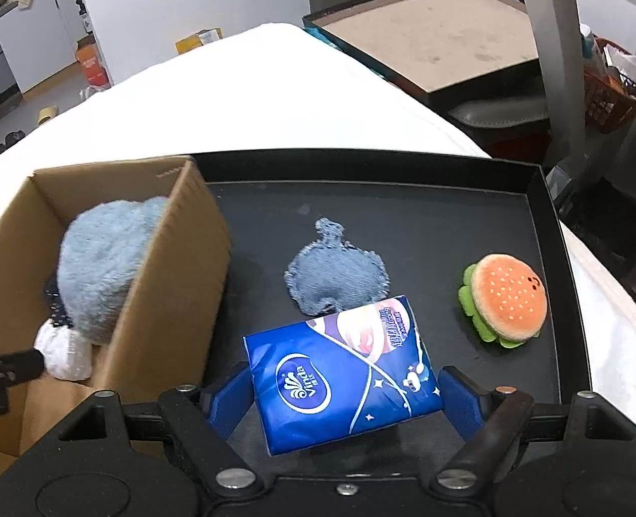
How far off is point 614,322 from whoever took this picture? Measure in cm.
20.6 centimeters.
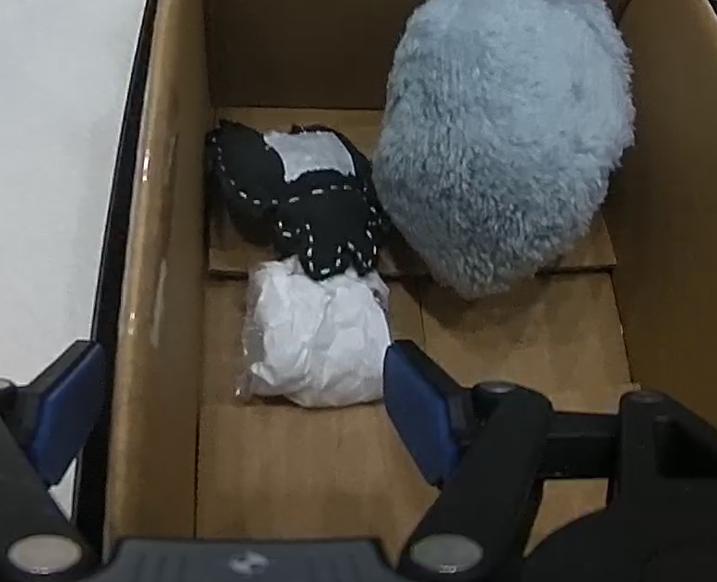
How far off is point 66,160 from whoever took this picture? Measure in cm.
24.6 centimeters.
